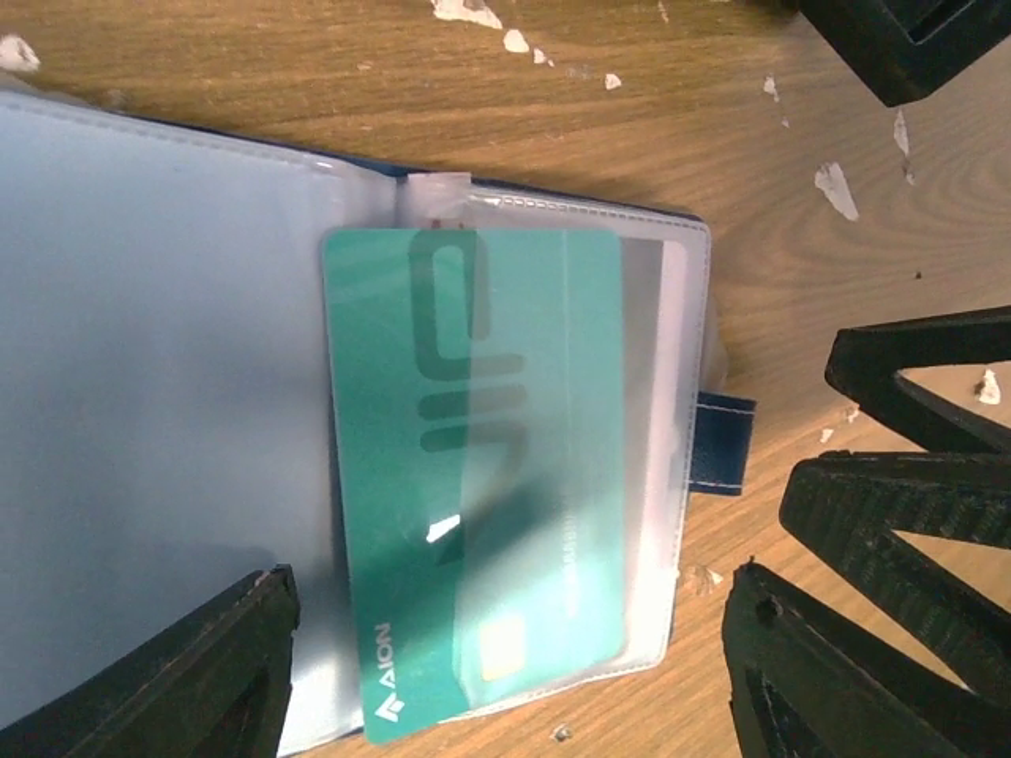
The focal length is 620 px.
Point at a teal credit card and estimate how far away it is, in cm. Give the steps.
Location: (476, 340)
Edges: (471, 230), (484, 704)
Size in pixels = sqrt((484 - 471)**2 + (704 - 230)**2) = 474 px
Actual size ~ 8.5 cm
Distance = focal length * actual size / size in pixels = 620 * 8.5 / 474 = 11.1 cm
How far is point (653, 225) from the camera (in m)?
0.12
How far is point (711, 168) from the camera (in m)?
0.14
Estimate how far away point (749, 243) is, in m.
0.15
